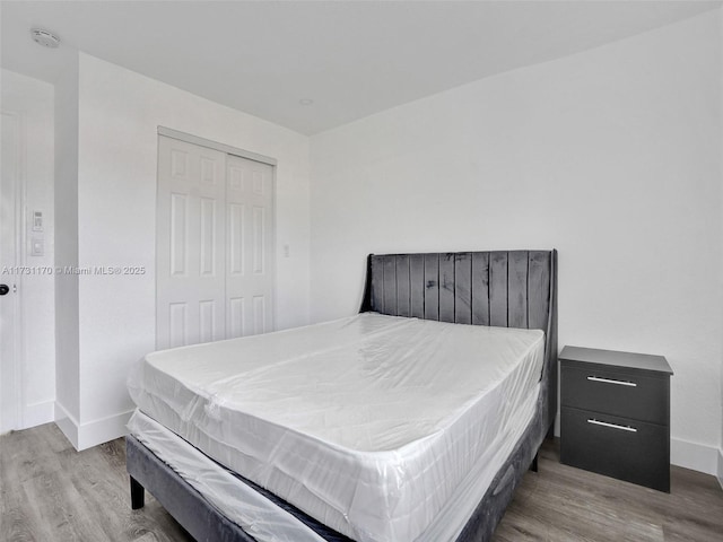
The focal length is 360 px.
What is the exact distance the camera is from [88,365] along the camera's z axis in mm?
2361

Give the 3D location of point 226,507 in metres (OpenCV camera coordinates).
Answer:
(-0.42, 0.74, 1.13)

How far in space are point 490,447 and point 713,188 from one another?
1.93m

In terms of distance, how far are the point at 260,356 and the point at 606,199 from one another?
2.26m

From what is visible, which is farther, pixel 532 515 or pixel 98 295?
pixel 98 295

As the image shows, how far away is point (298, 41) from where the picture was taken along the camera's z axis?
7.36ft

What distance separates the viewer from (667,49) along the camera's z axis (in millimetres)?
2084

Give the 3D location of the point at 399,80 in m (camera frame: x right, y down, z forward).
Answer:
(0.29, -1.44, 2.72)

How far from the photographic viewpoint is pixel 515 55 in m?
2.39

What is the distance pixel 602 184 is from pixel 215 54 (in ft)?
8.70

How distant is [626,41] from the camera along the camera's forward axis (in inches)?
86.6

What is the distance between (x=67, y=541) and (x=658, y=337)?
123 inches

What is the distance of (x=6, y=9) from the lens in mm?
1938

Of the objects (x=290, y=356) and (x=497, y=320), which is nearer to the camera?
(x=290, y=356)

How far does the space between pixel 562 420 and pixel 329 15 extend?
2635 millimetres

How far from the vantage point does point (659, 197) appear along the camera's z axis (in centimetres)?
210

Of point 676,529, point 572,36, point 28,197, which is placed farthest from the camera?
point 28,197

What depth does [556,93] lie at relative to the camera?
7.97 feet

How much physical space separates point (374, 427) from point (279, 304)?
111 inches

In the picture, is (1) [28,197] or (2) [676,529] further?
(1) [28,197]

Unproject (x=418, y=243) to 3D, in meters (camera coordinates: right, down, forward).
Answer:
(0.49, -0.24, 3.08)

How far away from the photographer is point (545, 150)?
248 centimetres

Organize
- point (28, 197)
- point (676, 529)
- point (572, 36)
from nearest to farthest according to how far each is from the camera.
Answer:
point (676, 529) → point (572, 36) → point (28, 197)
